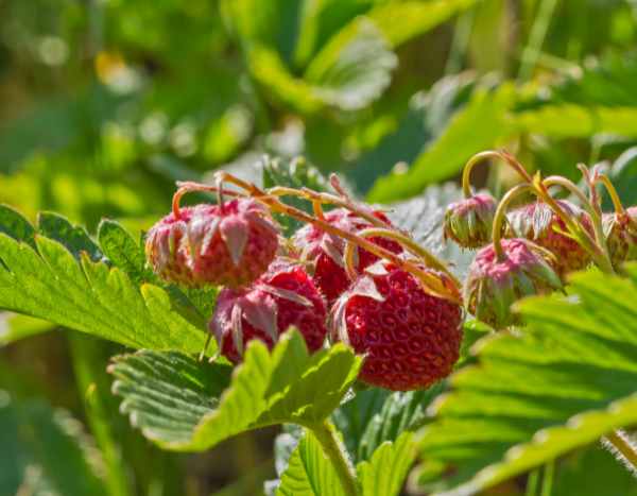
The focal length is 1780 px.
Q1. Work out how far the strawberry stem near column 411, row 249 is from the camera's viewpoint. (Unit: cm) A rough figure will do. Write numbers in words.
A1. nineteen centimetres

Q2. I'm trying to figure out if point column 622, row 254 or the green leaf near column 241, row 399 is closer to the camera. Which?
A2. the green leaf near column 241, row 399

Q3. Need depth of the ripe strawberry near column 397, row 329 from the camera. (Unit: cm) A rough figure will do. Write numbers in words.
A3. nineteen centimetres

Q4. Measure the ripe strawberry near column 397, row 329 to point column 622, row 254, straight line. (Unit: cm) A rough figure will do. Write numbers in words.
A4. three centimetres

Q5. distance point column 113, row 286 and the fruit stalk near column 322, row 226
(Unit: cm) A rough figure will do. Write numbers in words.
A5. two centimetres

